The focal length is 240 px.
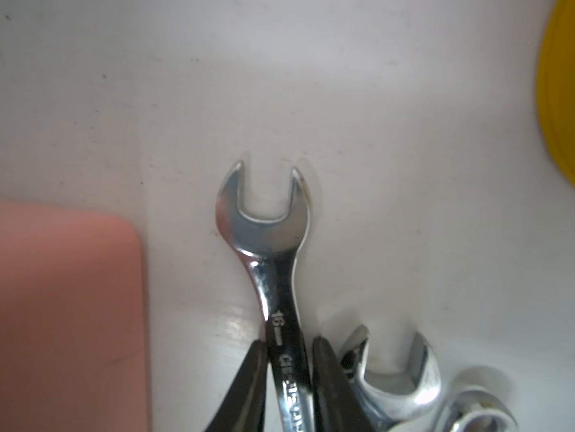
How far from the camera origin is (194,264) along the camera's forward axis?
0.314 feet

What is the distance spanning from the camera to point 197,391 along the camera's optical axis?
0.353 feet

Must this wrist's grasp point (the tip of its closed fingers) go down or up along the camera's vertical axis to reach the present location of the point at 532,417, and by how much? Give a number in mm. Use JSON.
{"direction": "down", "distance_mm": 26}

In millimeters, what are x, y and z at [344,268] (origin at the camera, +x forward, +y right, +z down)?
(93, 22, 19)

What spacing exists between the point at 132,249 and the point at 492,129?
13.4 centimetres

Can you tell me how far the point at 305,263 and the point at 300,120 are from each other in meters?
0.049

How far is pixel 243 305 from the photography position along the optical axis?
0.323ft

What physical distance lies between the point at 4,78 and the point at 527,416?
0.234 m

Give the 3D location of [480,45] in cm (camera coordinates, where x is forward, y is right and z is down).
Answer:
(7.6, 6.0, -4.9)

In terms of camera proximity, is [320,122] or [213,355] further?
[213,355]

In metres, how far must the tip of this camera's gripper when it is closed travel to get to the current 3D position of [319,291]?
0.027

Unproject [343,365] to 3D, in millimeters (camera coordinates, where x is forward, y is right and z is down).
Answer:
(93, 21, 53)

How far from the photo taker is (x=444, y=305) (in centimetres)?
9.4

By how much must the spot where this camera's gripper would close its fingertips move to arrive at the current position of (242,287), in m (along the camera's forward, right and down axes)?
(0.002, -0.017, -0.024)

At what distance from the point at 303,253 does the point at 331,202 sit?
2.1cm

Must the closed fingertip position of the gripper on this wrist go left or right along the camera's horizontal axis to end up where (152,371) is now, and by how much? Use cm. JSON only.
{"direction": "left", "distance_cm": 5.9}

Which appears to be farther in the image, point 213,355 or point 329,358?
point 213,355

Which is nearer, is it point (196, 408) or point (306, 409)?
point (306, 409)

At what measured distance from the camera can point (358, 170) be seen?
8.5cm

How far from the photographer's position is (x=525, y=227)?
0.086 metres

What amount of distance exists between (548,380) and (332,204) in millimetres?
108

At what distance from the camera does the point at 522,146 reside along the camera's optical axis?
81mm

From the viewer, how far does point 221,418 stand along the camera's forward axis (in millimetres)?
62

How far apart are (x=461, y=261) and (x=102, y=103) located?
140 millimetres

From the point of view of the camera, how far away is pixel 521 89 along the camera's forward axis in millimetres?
78
